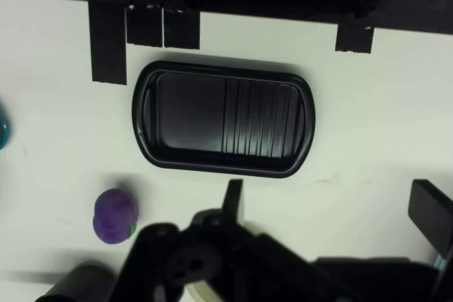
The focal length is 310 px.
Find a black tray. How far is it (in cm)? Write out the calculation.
Position in the image: (190, 113)
Edges: (132, 111), (314, 128)
Apparent size = sqrt((314 - 132)**2 + (128 - 111)**2) = 183 px
Physical size ~ 25.9 cm
Depth = focal length * physical size / apparent size = 310 * 25.9 / 183 = 43.9 cm
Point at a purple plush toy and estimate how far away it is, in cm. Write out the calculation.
Position in the image: (115, 216)
Edges: (112, 244), (119, 189)
Apparent size = sqrt((119 - 112)**2 + (244 - 189)**2) = 55 px
Physical size ~ 8.3 cm
Depth = focal length * physical size / apparent size = 310 * 8.3 / 55 = 46.8 cm
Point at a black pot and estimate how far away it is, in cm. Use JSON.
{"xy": [85, 283], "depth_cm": 49.8}
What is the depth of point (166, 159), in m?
0.458
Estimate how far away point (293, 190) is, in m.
0.498
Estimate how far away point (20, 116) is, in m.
0.464
